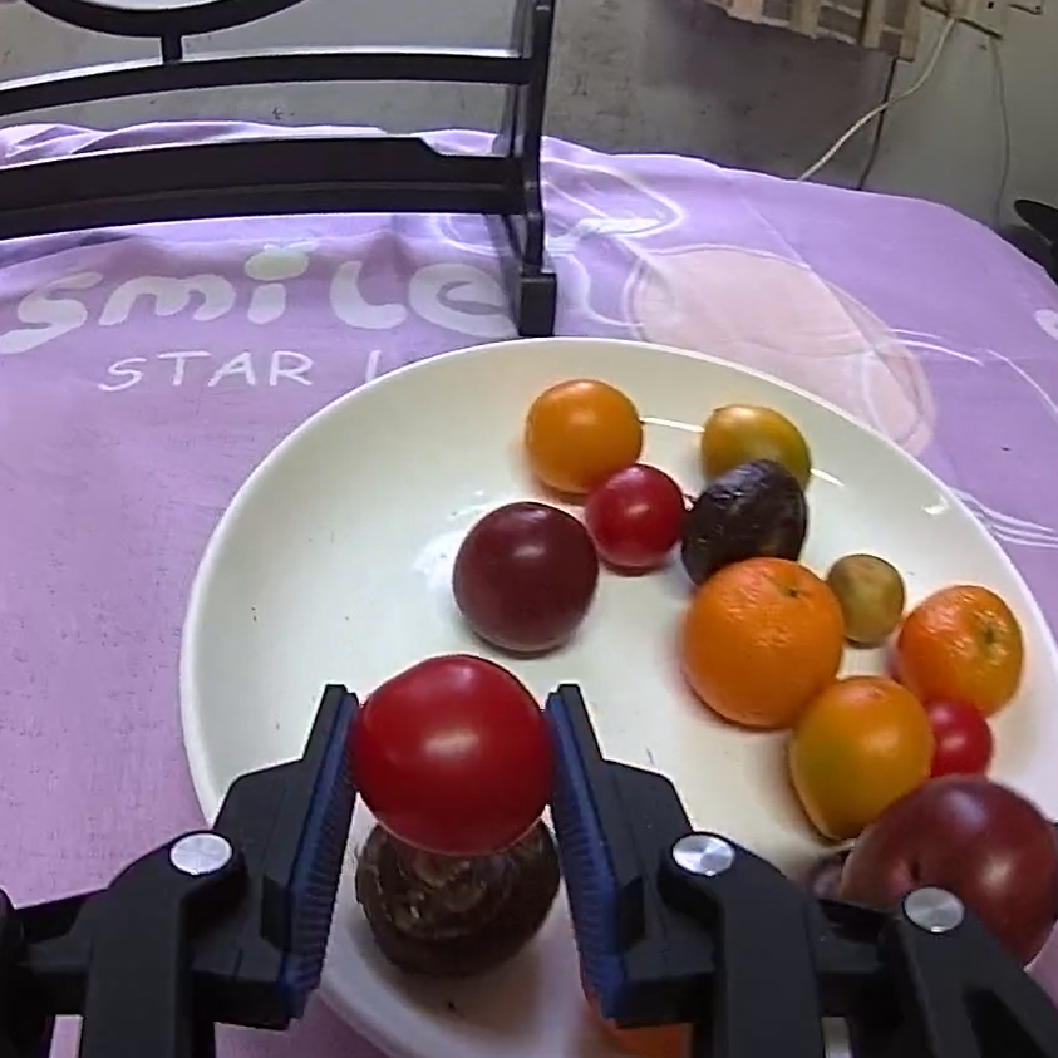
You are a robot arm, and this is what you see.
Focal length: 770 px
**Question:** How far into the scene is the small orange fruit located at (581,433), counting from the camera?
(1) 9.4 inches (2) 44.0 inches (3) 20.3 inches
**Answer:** (1) 9.4 inches

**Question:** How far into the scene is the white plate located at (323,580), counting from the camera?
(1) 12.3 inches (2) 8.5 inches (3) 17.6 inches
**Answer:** (2) 8.5 inches

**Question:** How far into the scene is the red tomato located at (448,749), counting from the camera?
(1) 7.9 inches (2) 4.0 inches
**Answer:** (2) 4.0 inches

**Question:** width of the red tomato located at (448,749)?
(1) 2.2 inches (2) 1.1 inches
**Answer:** (2) 1.1 inches

